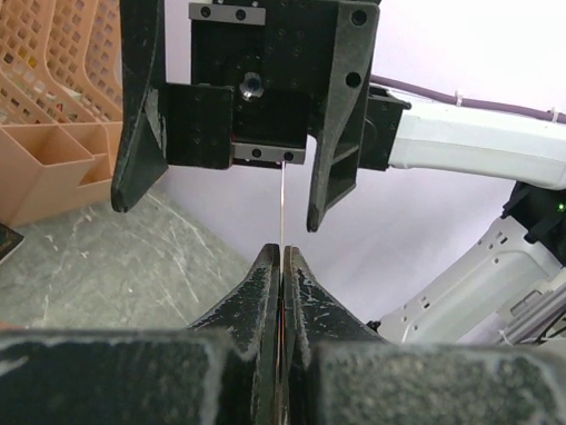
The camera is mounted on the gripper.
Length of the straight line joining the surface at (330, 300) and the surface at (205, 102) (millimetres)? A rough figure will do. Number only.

182

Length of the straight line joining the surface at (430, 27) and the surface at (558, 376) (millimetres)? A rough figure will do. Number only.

699

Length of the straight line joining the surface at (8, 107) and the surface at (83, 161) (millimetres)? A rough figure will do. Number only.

126

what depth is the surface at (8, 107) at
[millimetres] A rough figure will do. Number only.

516

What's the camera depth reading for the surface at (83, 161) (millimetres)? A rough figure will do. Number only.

492

